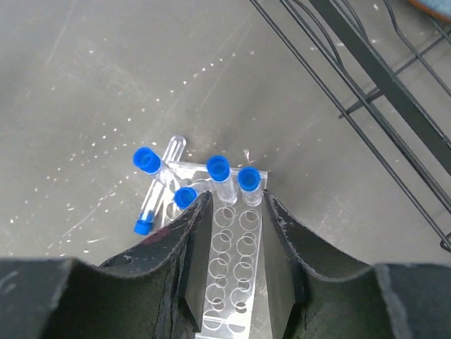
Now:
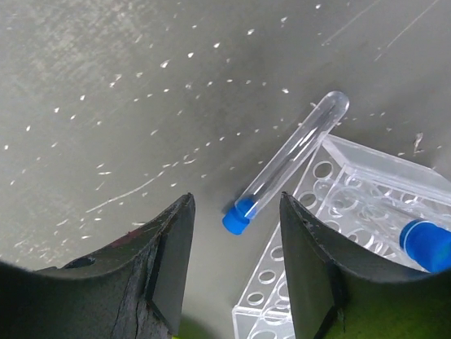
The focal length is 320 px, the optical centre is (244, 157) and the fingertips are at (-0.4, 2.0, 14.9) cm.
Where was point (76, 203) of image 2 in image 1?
[57, 231]
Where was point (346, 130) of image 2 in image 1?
[191, 158]
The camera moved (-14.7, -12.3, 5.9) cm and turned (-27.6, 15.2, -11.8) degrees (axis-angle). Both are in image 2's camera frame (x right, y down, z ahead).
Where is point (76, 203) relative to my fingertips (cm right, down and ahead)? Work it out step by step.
Match in image 1: (57, 231)
Lens distortion: small
Without the rotation = (57, 231) rotated by (27.6, -15.2, 11.8) degrees = (-91, 10)
Parallax in y = 10 - 203 = -193 px
Pixels from centre = 10 - 157 = -147 px
Depth = (focal length × move down - pixels from centre × move ahead) / parallax = (320 × (-12.3) - (-147) × 5.9) / (-193) = (-3936 - (-867.3)) / (-193) = -3068.7 / (-193) = 15.9 cm
Right of the camera ≈ -8.5 cm
Down from the camera ≈ 2.3 cm
From the fingertips = (right, down, depth) - fingertips = (-8.5, 2.3, 15.9) - (-0.4, 2.0, 14.9) = (-8.1, 0.3, 1.0) cm
Between the fingers? no
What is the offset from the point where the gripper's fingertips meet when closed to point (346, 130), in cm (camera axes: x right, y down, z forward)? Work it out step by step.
Match in image 1: (191, 158)
Lens distortion: small
Without the rotation = (191, 158) rotated by (27.6, -15.2, 11.8) degrees = (101, -42)
Parallax in x = 101 - 346 = -245 px
Pixels from centre = 101 - 244 = -143 px
Depth = (focal length × move right - pixels from centre × move ahead) / parallax = (320 × (-14.7) - (-143) × 5.9) / (-245) = (-4704 - (-843.7)) / (-245) = -3860.3 / (-245) = 15.8 cm
Right of the camera = (x - centre x) × depth / focal length = (346 - 244) × 15.8 / 320 = 5.0 cm
Down from the camera = (y - centre y) × depth / focal length = (130 - 157) × 15.8 / 320 = -1.3 cm
From the fingertips = (right, down, depth) - fingertips = (5.0, -1.3, 15.8) - (-0.4, 2.0, 14.9) = (5.4, -3.3, 0.9) cm
Between the fingers? no
